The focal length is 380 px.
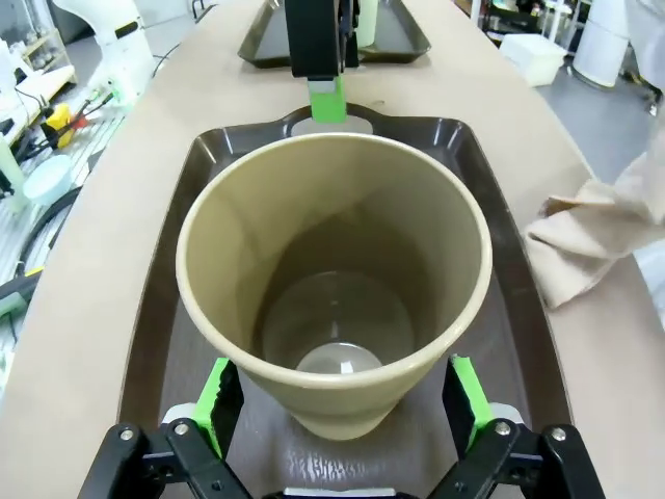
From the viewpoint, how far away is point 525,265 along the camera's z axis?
25.9 centimetres

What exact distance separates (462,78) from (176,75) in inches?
17.39

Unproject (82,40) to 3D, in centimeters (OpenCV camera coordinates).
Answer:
(-338.3, -289.6, 357.7)

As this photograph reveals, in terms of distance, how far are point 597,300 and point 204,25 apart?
0.841 meters

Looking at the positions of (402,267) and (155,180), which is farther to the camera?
(155,180)

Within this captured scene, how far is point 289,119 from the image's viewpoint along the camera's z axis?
1.212 ft

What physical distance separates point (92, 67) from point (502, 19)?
12.107 feet

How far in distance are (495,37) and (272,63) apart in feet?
8.892

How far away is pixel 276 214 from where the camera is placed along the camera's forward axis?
141 mm

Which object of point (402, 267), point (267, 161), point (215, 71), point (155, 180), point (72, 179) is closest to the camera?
point (267, 161)

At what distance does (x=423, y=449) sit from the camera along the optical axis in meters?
0.208

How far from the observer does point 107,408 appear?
0.750 feet

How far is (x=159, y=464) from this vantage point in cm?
8.3

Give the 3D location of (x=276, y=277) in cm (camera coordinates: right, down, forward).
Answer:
(-2.6, 0.8, 16.1)

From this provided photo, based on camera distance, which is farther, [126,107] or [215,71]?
[126,107]

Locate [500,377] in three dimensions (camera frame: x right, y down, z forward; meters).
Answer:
(0.111, 0.081, 0.232)

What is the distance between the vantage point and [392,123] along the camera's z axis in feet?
1.192

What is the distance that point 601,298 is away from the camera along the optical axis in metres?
0.265

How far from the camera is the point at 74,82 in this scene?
2632 millimetres

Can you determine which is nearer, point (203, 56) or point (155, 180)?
point (155, 180)

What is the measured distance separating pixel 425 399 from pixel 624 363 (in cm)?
17.2

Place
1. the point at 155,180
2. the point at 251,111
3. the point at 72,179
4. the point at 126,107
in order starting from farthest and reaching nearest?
the point at 126,107 → the point at 72,179 → the point at 251,111 → the point at 155,180

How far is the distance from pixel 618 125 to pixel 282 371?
2835mm
